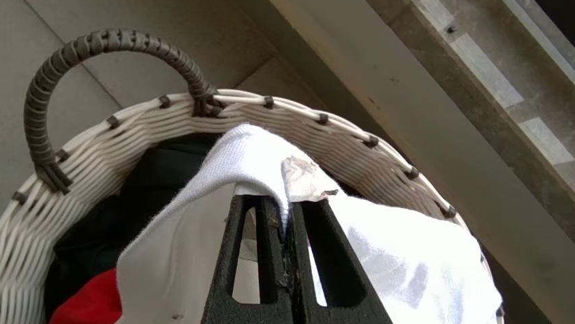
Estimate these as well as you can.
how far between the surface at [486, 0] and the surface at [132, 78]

About 450 millimeters.

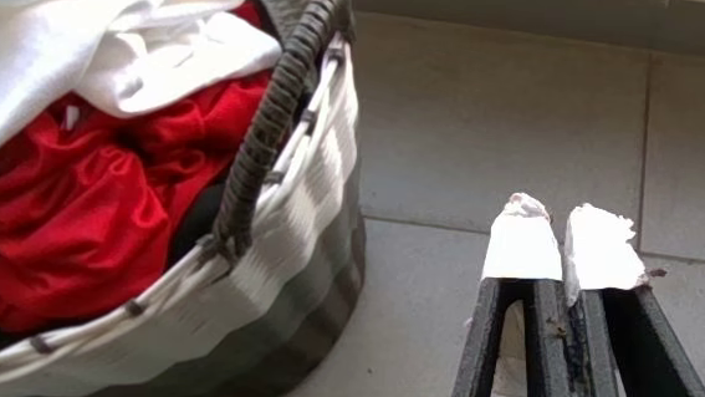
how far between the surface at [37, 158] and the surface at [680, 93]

About 628 millimeters.

